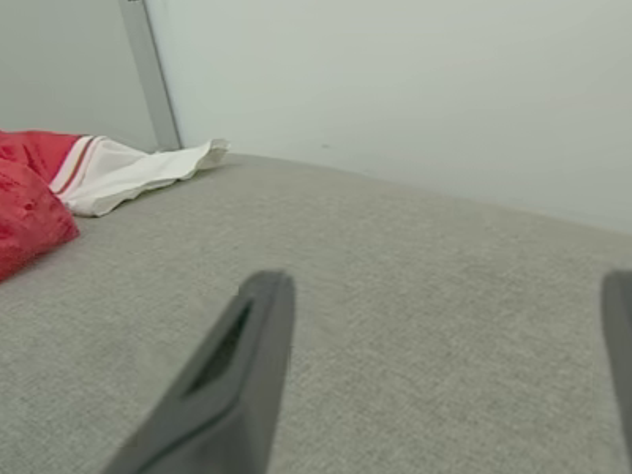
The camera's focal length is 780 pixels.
What's the range from the camera to the surface at [22, 272]?
1. 480 mm 2. 947 mm 3. 674 mm 4. 342 mm
1. 480 mm
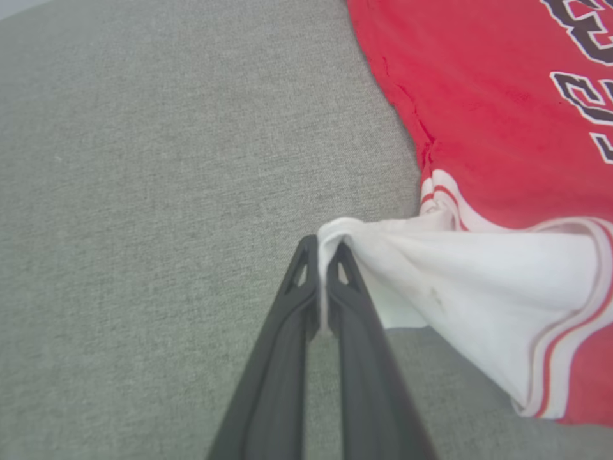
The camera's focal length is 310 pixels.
What's the range from the camera to the surface at [120, 383]?
1. 141 mm 2. 264 mm
1. 141 mm
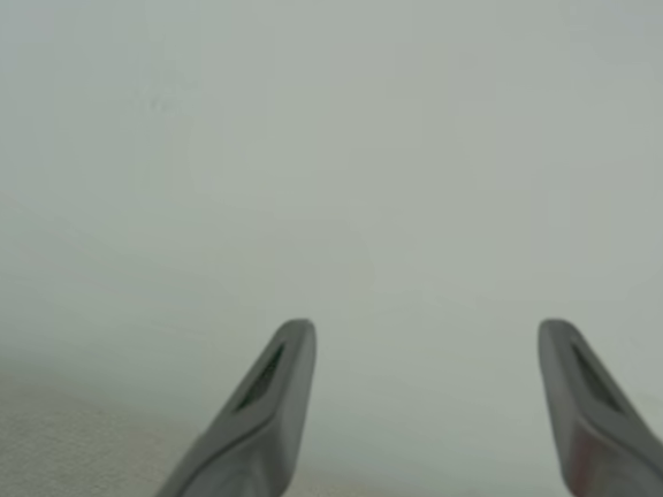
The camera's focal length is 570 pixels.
What's the range from the camera to the surface at [145, 154]?
1. 2062 mm 2. 643 mm 3. 359 mm 4. 1151 mm
2. 643 mm
